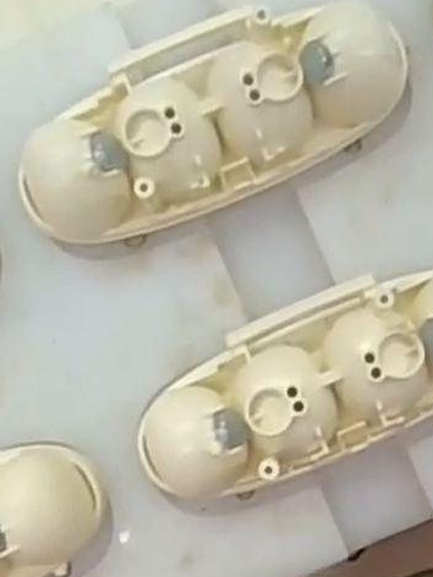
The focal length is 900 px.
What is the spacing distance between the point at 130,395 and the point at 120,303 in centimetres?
1.5

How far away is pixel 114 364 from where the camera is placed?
15.2cm

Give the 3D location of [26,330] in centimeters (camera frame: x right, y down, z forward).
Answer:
(-3.2, 0.7, 15.3)

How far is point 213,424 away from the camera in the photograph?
5.38 inches

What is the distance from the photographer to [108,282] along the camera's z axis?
15.4 cm

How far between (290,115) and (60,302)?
0.160 feet

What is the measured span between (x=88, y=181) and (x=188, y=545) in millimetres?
61

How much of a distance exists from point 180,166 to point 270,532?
6.1 cm

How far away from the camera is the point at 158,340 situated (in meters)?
0.151

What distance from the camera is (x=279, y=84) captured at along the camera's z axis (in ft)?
0.461

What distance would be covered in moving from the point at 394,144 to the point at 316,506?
62 mm

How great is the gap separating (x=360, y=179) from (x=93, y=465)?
6.5 centimetres

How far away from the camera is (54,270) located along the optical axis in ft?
0.506

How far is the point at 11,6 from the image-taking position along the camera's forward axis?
0.587 feet

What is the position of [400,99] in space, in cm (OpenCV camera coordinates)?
(3.1, -3.1, 15.4)

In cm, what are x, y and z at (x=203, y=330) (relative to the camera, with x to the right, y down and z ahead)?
(-0.2, 0.7, 15.1)

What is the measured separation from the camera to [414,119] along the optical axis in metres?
0.153

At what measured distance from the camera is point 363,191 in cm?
15.3
